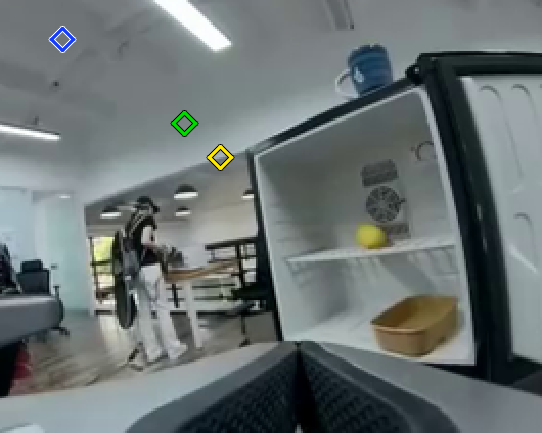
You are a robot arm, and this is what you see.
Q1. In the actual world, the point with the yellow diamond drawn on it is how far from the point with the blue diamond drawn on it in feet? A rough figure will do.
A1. About 8 ft.

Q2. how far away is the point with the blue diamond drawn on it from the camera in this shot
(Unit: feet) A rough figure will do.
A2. About 9 ft.

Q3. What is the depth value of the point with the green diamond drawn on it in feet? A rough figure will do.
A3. About 13 ft.

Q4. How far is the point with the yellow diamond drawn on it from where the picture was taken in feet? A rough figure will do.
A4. About 12 ft.

